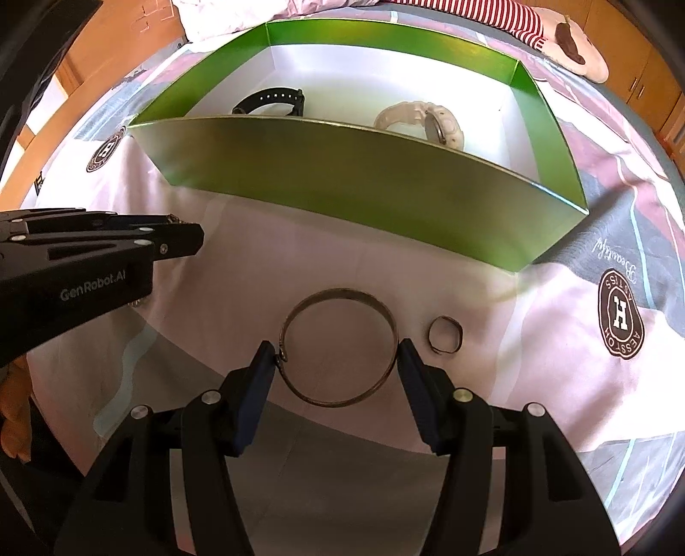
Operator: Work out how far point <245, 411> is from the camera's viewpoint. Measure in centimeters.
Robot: 7.2 cm
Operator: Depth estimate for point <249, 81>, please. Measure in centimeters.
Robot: 21.6 cm
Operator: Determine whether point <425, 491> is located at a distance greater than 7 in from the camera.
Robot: nope
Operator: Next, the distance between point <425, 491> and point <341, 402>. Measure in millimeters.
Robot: 71 mm
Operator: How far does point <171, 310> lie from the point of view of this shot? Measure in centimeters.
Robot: 14.2 cm
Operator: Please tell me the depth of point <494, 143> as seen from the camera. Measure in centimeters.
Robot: 18.4 cm
